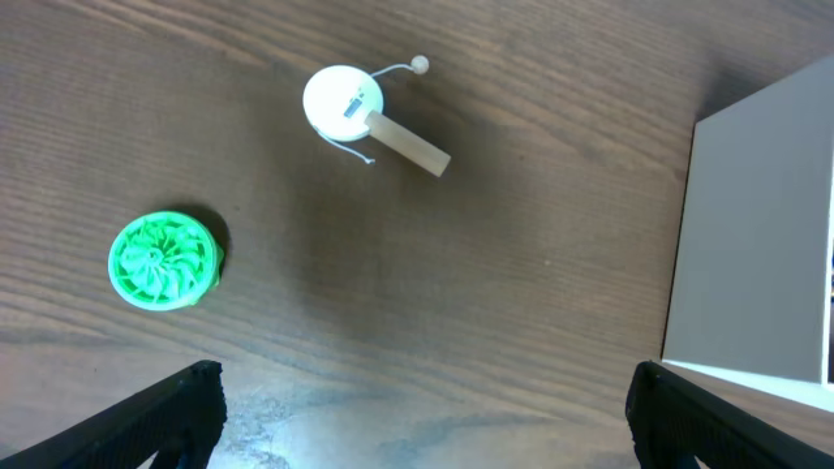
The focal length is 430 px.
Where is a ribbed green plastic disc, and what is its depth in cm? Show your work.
Location: (166, 253)
Endpoints: (129, 225), (198, 300)
Size in the image = sqrt((198 - 129)**2 + (300 - 225)**2) = 102 px
Actual size ~ 5.2 cm
Distance from the camera = focal length * actual size / size in the image = 430 * 5.2 / 102 = 21.9 cm
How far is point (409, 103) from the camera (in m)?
0.284
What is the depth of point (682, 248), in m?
0.298
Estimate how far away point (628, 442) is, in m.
0.275
